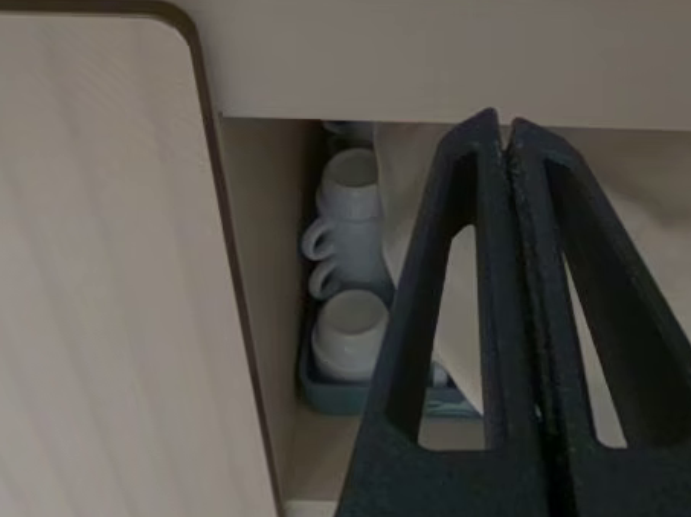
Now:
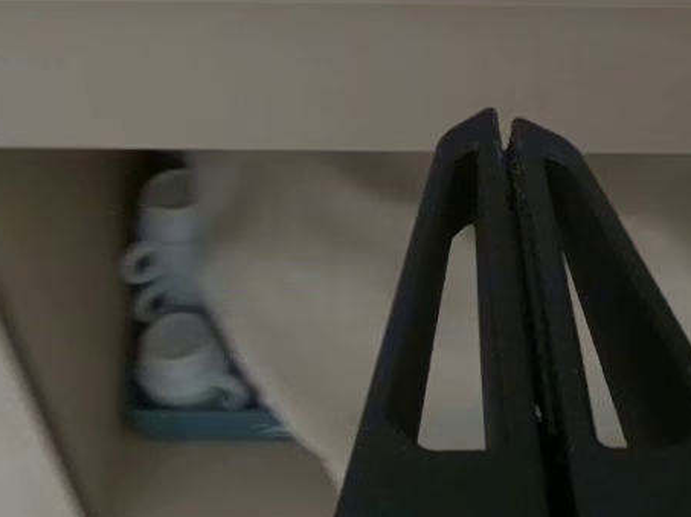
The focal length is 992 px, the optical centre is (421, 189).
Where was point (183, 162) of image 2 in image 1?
[368, 142]
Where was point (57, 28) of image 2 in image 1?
[353, 0]
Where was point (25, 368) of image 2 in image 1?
[247, 335]
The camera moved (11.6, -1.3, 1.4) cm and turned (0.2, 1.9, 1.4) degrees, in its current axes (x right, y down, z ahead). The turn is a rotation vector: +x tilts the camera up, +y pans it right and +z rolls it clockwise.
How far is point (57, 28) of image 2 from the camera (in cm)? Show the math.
Same point in image 1: (353, 0)
Lens distortion: small
With the camera's turn undone = (353, 0) rotated by (-0.2, -1.9, -1.4) degrees = (315, 5)
Shift in x = 315 - 57 = 258 px
Pixels from centre = 315 - 421 = -106 px
Depth = (focal length * move right - pixels from centre * move ahead) / shift = (992 * 11.6 - (-106) * 1.4) / 258 = (11507.2 - (-148.4)) / 258 = 11655.6 / 258 = 45.2 cm
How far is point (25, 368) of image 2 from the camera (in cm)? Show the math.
Same point in image 1: (247, 335)
Lens distortion: small
With the camera's turn undone = (247, 335) rotated by (-0.2, -1.9, -1.4) degrees = (216, 344)
Shift in x = 216 - 25 = 191 px
Pixels from centre = 216 - 421 = -205 px
Depth = (focal length * move right - pixels from centre * move ahead) / shift = (992 * 11.6 - (-205) * 1.4) / 191 = (11507.2 - (-287)) / 191 = 11794.2 / 191 = 61.7 cm
